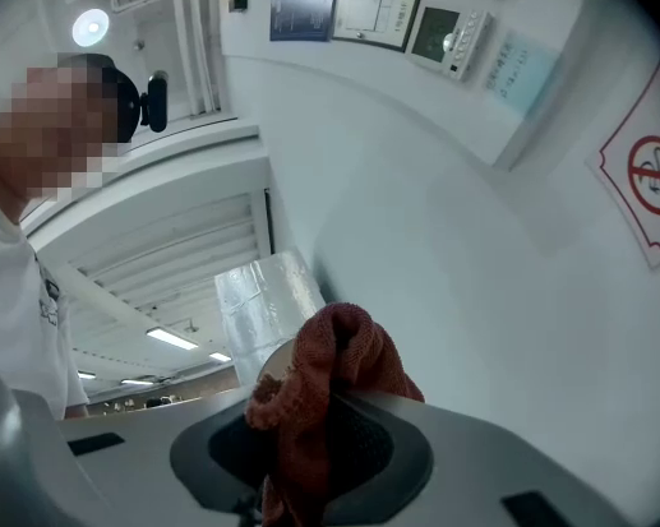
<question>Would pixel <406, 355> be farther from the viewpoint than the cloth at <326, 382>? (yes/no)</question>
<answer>yes</answer>
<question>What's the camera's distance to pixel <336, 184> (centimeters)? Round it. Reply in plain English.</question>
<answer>The camera's distance to pixel <336, 184> comes out to 53 centimetres.</answer>
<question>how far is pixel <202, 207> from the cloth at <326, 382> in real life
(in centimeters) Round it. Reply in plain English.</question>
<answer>A string stretched from the cloth at <326, 382> to pixel <202, 207> would measure 170 centimetres.</answer>
